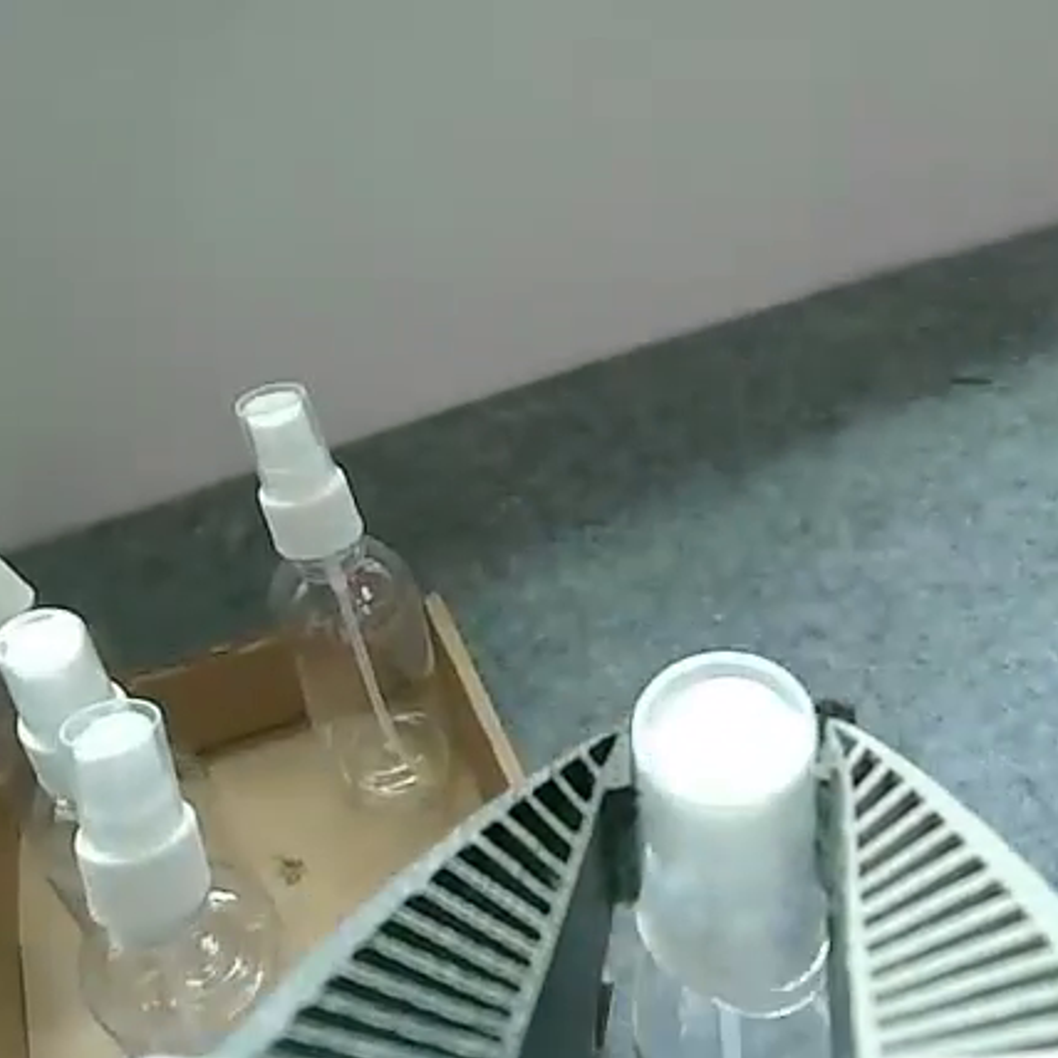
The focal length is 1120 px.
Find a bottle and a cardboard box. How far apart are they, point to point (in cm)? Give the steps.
Bottle: at (348, 600), depth ≈ 30.6 cm
Cardboard box: at (23, 1041), depth ≈ 29.7 cm
Difference across the image ≈ 14.4 cm
Depth difference = 30.6 - 29.7 = 0.9 cm
Total distance = sqrt(difference across the image^2 + depth difference^2) = sqrt(14.4^2 + 0.9^2) = 14.4 cm
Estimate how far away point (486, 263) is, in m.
0.465
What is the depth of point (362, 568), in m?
0.301
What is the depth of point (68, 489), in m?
0.435
